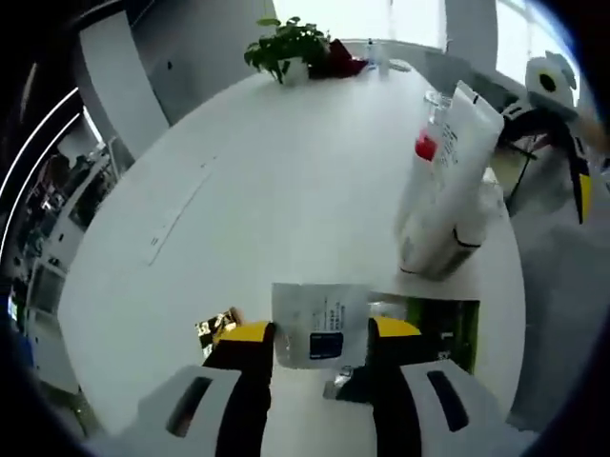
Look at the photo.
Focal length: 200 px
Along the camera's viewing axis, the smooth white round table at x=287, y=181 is 12.5 inches out.
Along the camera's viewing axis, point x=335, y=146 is 14.1 inches out.
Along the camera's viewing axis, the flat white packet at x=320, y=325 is 4.4 inches out.
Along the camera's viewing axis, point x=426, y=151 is 4.9 inches out.
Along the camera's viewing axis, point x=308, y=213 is 10.7 inches out.
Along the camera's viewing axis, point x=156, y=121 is 71.9 inches out.
